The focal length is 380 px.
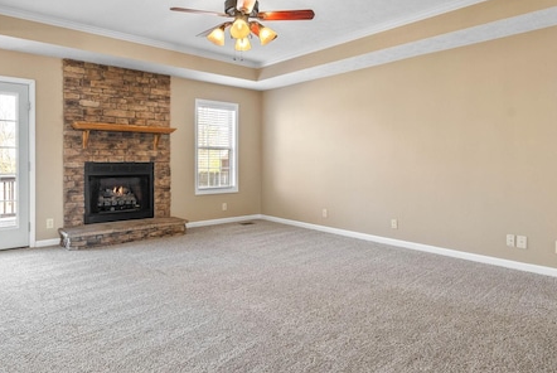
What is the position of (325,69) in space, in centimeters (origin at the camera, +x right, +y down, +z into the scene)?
(70, -177, 574)

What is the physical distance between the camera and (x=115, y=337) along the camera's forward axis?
8.29 ft

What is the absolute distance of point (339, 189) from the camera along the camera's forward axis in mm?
6127

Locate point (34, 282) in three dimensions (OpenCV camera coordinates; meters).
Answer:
(-2.30, 0.91, 3.47)

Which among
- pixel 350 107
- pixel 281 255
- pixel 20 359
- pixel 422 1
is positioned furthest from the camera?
pixel 350 107

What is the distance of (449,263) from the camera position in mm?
4599

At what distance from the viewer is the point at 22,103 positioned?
4558 mm

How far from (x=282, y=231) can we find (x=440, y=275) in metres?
2.66

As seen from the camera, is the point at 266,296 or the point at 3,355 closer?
the point at 3,355

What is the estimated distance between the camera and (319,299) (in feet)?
11.0

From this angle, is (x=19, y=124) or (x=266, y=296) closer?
(x=266, y=296)

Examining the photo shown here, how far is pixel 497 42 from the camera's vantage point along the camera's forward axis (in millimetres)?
4397

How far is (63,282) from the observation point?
3.50m

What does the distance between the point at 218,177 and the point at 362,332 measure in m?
4.62

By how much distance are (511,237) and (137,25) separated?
496cm

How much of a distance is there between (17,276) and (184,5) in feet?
10.7

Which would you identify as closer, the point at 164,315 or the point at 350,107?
the point at 164,315

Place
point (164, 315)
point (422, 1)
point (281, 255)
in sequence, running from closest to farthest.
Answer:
point (164, 315) → point (422, 1) → point (281, 255)

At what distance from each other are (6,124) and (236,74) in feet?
11.0

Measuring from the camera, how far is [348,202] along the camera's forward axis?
602 centimetres

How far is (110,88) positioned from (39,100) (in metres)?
0.96

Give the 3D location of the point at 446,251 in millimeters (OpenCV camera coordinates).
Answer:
(2060, 785, 5008)

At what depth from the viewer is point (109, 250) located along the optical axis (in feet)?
15.5
